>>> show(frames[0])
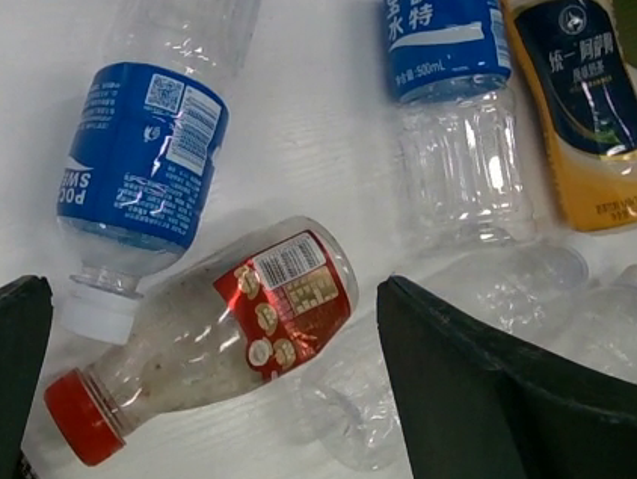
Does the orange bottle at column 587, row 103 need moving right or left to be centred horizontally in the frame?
left
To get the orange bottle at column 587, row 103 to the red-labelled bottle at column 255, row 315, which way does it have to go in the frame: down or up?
down
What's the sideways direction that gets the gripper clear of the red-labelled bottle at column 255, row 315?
left
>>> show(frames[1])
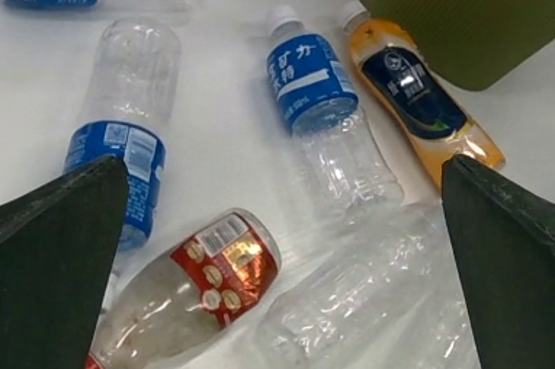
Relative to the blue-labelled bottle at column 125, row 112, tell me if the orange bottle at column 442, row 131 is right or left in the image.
right
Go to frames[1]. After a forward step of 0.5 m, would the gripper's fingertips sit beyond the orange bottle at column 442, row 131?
yes
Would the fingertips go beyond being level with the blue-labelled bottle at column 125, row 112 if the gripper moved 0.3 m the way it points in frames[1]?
yes
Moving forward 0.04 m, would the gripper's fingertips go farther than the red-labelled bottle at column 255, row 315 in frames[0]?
no
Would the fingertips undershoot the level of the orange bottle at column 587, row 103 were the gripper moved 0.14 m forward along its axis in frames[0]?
yes
